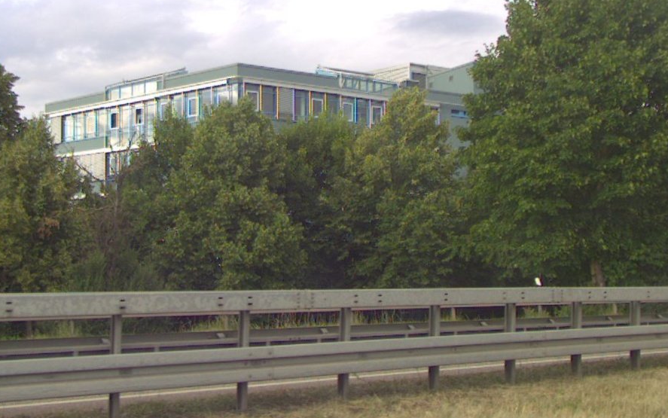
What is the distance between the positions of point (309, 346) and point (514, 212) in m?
23.6

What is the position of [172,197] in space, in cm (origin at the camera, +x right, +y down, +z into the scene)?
(-800, -56, 3610)

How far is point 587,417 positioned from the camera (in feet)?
23.2

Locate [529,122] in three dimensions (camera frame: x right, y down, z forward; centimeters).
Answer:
(686, -298, 2898)

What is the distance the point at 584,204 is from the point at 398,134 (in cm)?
1083

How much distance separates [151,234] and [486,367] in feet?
81.9

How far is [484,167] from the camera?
30734 millimetres

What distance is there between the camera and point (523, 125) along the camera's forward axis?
3002 cm

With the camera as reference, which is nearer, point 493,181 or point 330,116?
point 493,181

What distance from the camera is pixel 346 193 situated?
38.3 m

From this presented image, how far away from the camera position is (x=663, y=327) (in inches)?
447

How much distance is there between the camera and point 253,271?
1257 inches

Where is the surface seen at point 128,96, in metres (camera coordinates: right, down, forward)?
(-15.15, -8.11, 53.50)

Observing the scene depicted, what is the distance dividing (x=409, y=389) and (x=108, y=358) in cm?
379

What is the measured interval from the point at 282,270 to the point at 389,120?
11.2m

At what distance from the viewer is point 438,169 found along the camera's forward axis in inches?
1510

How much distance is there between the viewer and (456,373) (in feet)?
31.4

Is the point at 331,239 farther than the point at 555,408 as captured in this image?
Yes

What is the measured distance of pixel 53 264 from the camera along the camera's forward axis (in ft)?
88.1

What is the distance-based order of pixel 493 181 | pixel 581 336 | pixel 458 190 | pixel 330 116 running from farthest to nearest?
pixel 330 116, pixel 458 190, pixel 493 181, pixel 581 336

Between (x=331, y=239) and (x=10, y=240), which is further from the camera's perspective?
(x=331, y=239)

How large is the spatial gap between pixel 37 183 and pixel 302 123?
19.2 m

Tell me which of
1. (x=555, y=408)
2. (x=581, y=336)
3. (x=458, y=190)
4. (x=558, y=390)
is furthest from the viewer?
(x=458, y=190)
